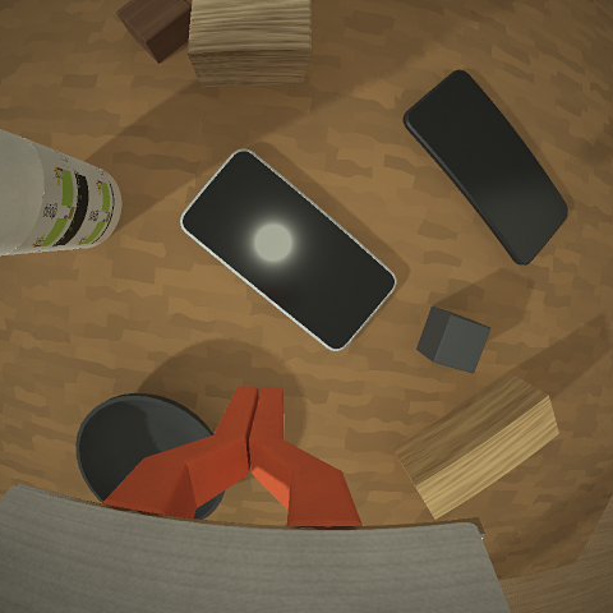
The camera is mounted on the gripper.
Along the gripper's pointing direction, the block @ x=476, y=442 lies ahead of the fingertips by 9.7cm.
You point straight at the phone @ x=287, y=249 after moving 0.0cm to the right and 2.8cm up.
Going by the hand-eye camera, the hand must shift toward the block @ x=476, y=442 down.
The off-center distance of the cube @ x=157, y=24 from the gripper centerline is 8.2cm to the left.
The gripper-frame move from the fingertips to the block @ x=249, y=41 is 1.9cm to the left, 15.6cm up and 11.0cm forward.
